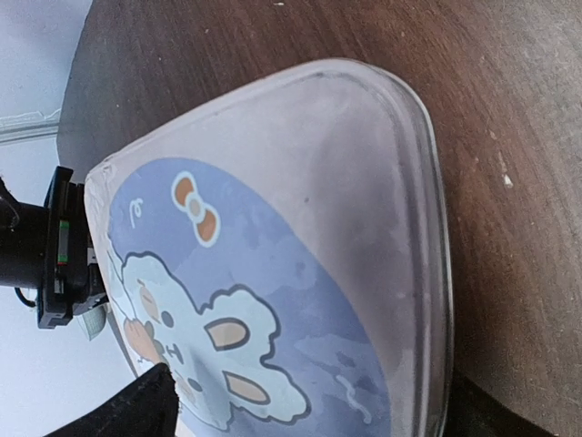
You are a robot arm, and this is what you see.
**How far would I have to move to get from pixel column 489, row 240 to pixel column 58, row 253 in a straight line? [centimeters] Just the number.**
22.6

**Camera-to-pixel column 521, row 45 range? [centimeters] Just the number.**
7.0

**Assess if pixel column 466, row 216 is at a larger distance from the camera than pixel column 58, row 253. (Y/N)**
N.

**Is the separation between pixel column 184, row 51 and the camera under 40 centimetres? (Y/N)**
Y.

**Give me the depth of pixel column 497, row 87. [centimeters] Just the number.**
8.0

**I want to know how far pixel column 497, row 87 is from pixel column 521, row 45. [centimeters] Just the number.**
1.8

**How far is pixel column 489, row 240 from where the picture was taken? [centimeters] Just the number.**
9.4

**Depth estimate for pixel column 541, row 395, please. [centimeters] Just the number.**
8.8

